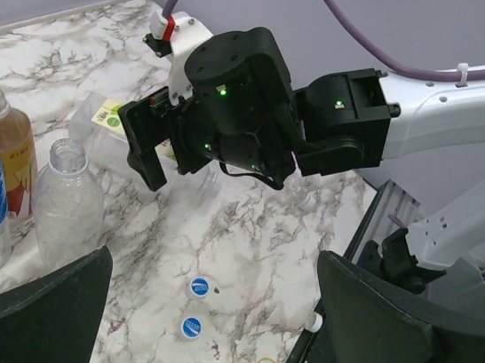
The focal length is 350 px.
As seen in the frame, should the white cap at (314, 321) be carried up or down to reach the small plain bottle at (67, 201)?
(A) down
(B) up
B
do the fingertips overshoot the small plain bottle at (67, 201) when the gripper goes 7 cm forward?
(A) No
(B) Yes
A
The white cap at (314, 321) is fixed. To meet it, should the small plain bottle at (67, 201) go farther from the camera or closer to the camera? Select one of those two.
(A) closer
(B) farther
B
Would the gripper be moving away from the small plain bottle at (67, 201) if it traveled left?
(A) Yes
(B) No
B
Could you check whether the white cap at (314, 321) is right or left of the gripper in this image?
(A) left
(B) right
B
